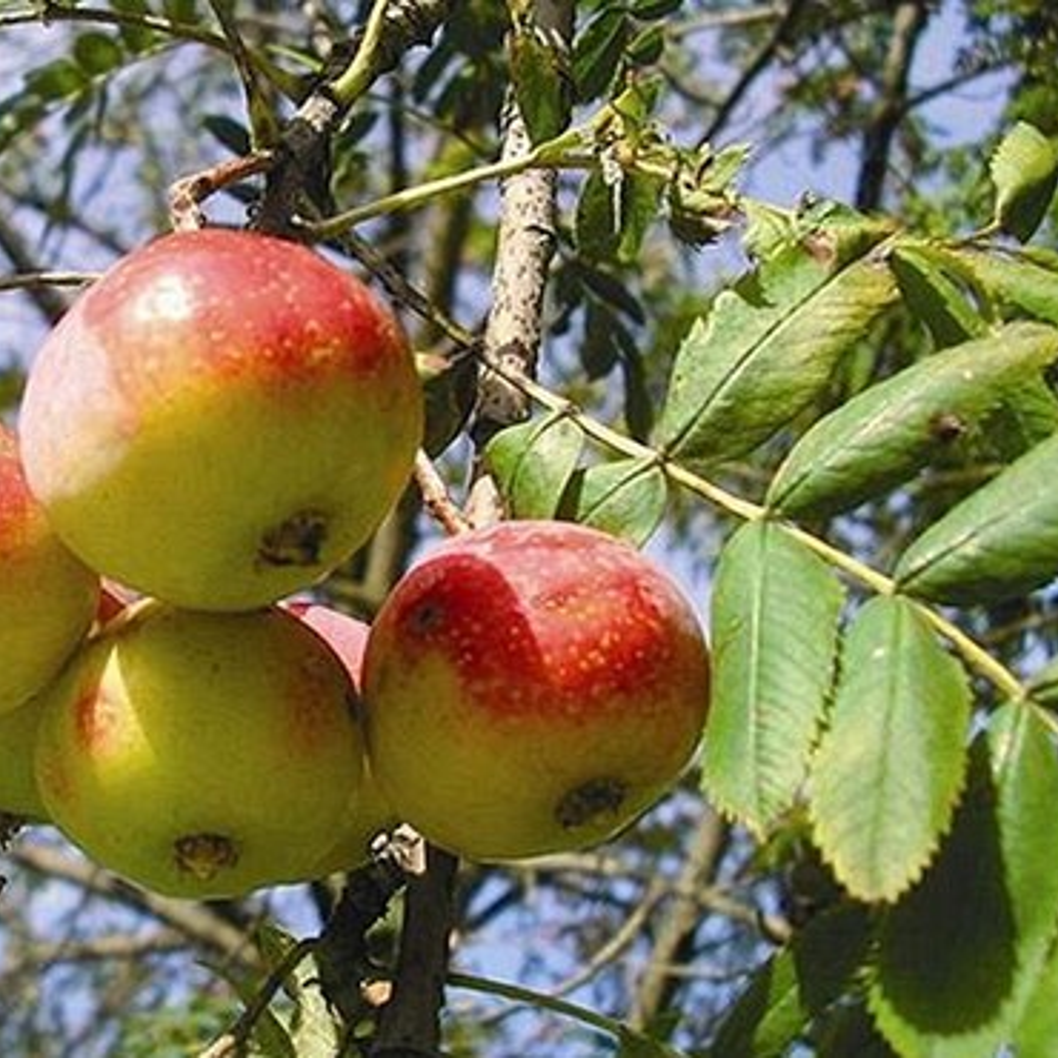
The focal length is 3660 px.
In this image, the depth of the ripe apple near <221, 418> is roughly 28.4 cm.
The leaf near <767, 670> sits 28.6 cm from the camera.
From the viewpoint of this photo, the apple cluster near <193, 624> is 30.5 cm away.
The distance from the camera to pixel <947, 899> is 27.1 cm.
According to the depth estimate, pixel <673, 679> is 29.6 cm from the camera.
